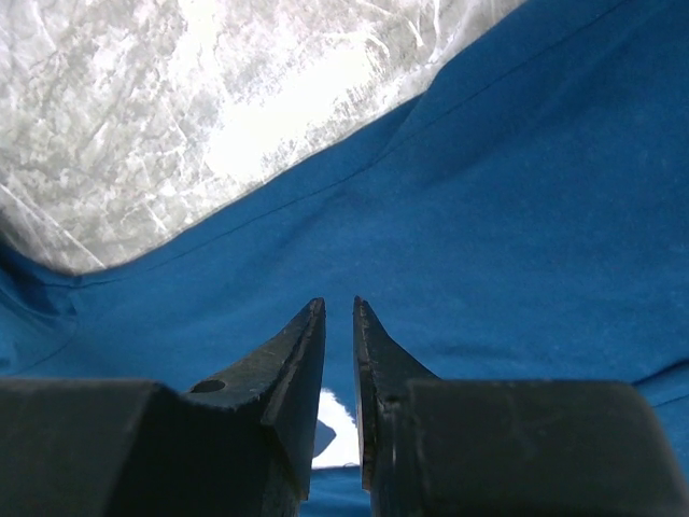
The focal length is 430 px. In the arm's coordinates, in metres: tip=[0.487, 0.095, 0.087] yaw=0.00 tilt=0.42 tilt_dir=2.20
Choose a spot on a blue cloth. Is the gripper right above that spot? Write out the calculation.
Blue cloth: at (506, 215)
Where the gripper would land: (379, 224)
Error right in the picture ≈ 0.057 m
Error up in the picture ≈ 0.010 m
Picture right, in the arm's axes = (cos(yaw), sin(yaw)) = (cos(0.00), sin(0.00)) = (1.000, 0.000)
Picture up, in the arm's axes = (-sin(yaw), cos(yaw)) = (0.000, 1.000)
Move = error right × picture right + error up × picture up = 0.057 × (1.000, 0.000) + 0.010 × (0.000, 1.000) = (0.057, 0.010) m
New position = tip + move = (0.487, 0.095) + (0.057, 0.010) = (0.544, 0.105) m
Length of the move = √(0.057² + 0.010²) = 0.058 m
Lined up (within 0.02 m)? 0.058 ≥ 0.02, so no
